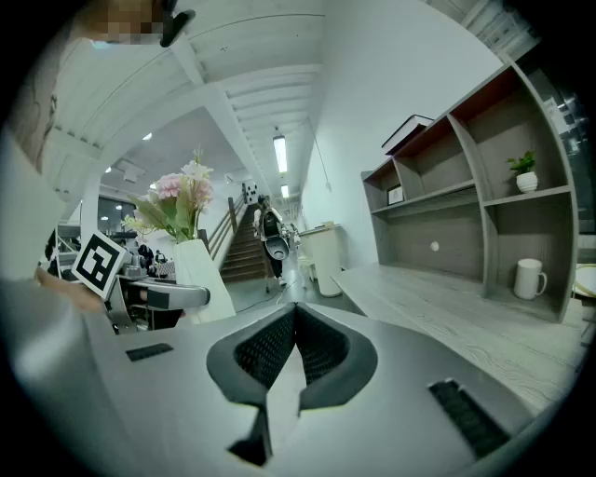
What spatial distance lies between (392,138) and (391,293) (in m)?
0.631

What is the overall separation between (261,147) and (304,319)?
3184 millimetres

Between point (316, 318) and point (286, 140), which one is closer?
point (316, 318)

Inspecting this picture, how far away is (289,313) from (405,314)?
0.452 m

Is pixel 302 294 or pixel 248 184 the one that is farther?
pixel 248 184

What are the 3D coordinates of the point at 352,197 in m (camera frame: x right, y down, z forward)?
(0.551, -0.406, 1.351)

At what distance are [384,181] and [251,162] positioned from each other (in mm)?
2758

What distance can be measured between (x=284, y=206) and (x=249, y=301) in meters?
3.380

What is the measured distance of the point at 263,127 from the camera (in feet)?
6.564

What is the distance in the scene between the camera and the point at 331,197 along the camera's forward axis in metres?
1.942

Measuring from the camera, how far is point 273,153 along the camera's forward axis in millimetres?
2817

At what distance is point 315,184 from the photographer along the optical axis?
8.891ft

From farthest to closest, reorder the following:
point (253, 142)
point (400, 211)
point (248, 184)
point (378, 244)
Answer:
1. point (248, 184)
2. point (253, 142)
3. point (378, 244)
4. point (400, 211)

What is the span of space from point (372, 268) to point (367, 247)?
51.0 cm

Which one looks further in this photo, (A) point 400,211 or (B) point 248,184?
(B) point 248,184

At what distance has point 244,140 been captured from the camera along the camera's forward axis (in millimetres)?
2062

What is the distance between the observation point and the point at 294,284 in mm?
2158

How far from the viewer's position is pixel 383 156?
760 millimetres

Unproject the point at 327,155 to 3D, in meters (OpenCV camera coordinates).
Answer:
(0.388, -1.095, 1.709)

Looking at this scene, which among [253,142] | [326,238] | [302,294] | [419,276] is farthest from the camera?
[253,142]

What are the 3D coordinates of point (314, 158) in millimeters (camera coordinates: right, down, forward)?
(289, -1411, 2344)

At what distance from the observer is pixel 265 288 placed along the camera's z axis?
2219 millimetres

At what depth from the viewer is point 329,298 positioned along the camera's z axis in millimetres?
1467
